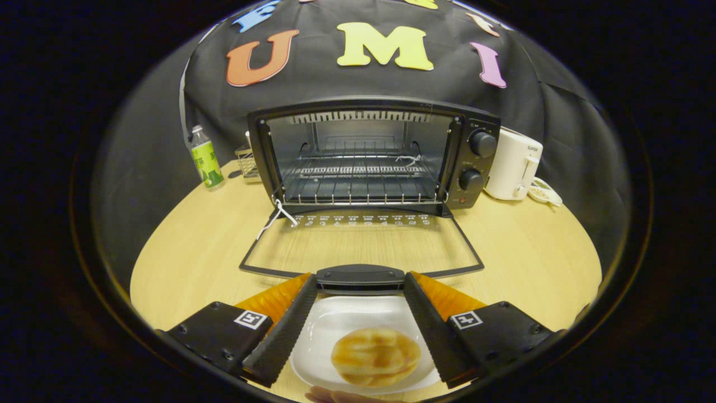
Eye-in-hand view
the point at <262, 215> depth from viewpoint:
296 mm
the toaster oven seen at <369, 157> distance from viewpoint:
377 mm
the point at <397, 236> vs the point at <422, 307> nearer:
The point at <422, 307>
